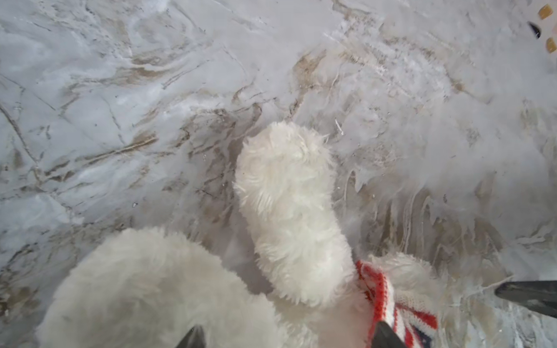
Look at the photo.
<question>I need the actual distance from the teddy bear at pixel (287, 214) to pixel (427, 137), not the on-screen one. Answer in centimeters.</question>
<answer>25.5</answer>
<question>Say the depth of the teddy bear at pixel (287, 214). Answer in centimeters.</question>
<answer>16.2</answer>
<question>Say whether pixel (274, 152) is located less than 37 centimeters from the camera that shot this.</question>
<answer>Yes.</answer>
<question>What distance is there between pixel (310, 277) and pixel (365, 133), in centimeters?</question>
<answer>19.3</answer>
<question>How far into the scene is pixel (416, 213), counting from the camera, in centimeters?</question>
<answer>29.4</answer>
